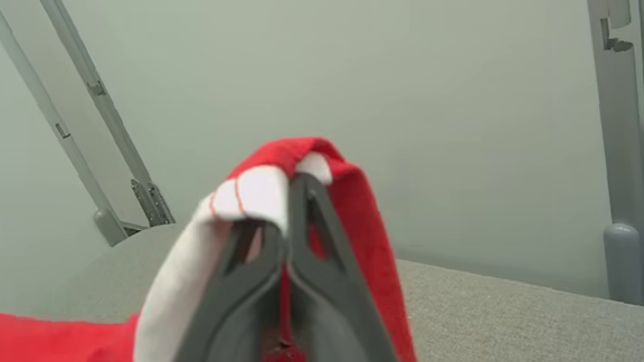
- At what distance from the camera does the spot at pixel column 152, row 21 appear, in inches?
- 33 inches.
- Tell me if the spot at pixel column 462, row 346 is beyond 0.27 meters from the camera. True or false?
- true
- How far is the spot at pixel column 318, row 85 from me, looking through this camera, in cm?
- 75 centimeters.
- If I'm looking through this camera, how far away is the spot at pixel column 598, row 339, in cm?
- About 41 centimeters.
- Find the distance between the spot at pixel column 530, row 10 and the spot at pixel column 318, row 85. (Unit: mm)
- 286 millimeters or so.
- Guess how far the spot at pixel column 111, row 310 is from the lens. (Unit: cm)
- Around 57 centimeters.
